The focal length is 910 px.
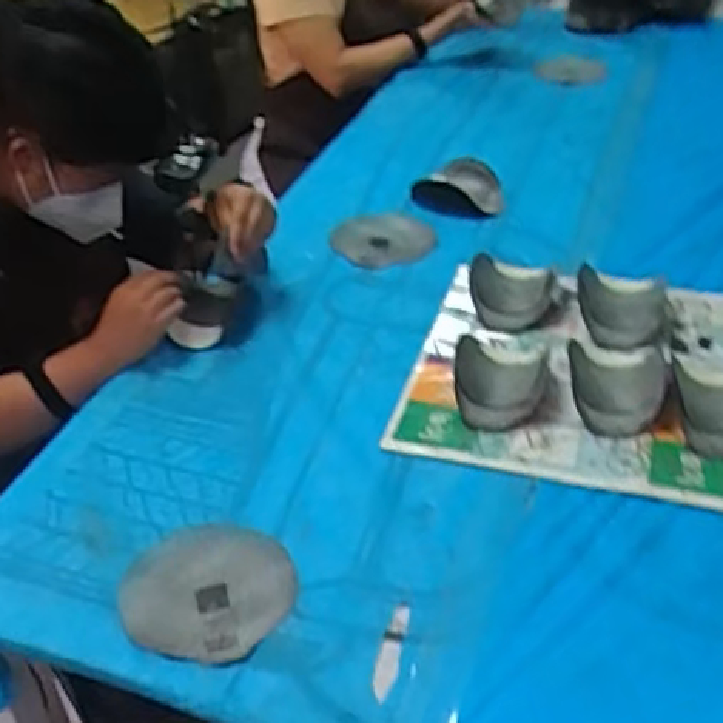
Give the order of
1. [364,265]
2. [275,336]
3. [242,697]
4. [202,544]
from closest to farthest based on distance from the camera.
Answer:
1. [242,697]
2. [202,544]
3. [275,336]
4. [364,265]

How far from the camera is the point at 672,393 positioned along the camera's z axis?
1013 millimetres

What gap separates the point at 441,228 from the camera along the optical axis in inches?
56.43

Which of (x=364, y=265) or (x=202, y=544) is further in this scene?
(x=364, y=265)

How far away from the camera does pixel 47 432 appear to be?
1.075 metres

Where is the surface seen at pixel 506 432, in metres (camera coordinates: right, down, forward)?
(0.157, 0.077, 0.986)

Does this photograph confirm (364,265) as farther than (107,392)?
Yes

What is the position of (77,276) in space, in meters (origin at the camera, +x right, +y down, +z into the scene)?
(-0.358, -0.107, 1.151)

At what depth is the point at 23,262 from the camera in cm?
111.5

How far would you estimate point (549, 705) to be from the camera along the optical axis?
28.07 inches

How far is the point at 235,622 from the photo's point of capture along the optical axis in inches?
30.89

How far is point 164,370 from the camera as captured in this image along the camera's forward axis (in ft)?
3.580

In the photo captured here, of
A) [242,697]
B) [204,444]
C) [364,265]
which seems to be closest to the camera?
[242,697]

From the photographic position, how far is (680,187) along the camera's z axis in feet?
5.111

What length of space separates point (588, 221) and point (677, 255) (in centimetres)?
17.4

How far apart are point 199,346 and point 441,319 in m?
0.310

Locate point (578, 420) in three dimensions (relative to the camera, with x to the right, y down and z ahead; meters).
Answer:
(0.241, 0.065, 1.012)

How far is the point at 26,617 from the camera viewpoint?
0.793m

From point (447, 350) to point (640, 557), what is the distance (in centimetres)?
39.3

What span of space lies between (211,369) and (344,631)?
1.384ft

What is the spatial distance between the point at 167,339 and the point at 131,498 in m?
0.248

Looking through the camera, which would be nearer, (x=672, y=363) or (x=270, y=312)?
(x=672, y=363)

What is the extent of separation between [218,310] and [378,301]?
0.726 ft
